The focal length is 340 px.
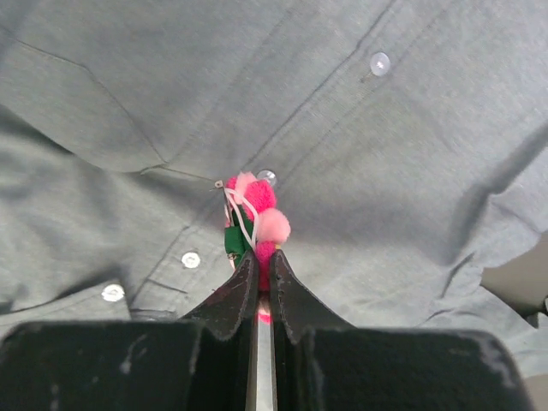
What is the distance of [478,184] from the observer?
229mm

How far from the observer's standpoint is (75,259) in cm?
19.8

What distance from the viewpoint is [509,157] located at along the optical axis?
0.224 metres

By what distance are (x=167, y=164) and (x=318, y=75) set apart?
3.70 inches

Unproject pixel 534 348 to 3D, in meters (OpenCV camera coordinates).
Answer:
(0.254, 0.136, 0.323)

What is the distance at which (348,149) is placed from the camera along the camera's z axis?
20.4 centimetres

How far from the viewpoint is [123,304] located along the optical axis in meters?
0.212

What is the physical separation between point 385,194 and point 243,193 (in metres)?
0.114

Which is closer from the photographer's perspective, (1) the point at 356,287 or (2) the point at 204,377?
(2) the point at 204,377

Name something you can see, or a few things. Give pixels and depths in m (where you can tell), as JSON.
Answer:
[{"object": "brooch", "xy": [255, 214], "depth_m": 0.140}, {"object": "pale button", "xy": [265, 177]}]

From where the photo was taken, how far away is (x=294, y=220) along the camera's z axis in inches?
8.37

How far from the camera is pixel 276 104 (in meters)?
0.182

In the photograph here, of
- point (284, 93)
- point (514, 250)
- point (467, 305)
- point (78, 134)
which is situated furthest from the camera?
point (467, 305)

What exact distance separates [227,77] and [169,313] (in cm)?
16.4

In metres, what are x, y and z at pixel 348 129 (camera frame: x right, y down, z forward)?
(0.044, -0.046, 0.198)

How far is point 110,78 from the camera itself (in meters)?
0.154

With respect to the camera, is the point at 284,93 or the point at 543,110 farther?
the point at 543,110

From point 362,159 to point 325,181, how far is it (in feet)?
0.087
